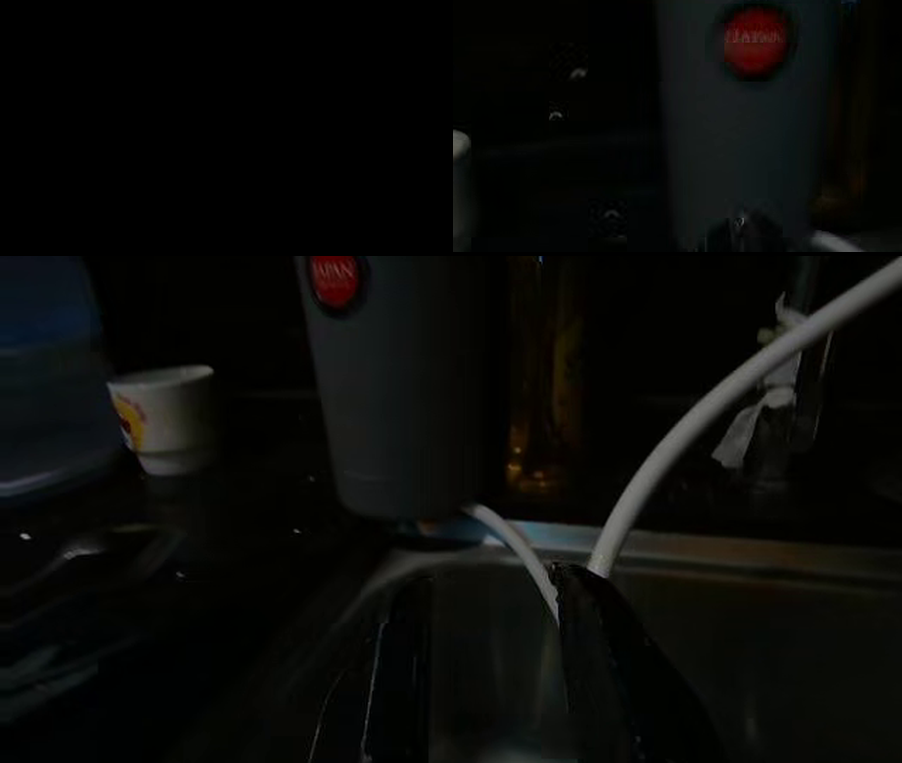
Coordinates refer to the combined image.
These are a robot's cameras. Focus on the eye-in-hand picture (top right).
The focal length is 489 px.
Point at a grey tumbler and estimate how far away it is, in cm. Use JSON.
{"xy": [742, 30], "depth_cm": 27.6}
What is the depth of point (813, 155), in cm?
33.6
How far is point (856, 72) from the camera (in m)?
0.375
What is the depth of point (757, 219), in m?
0.098
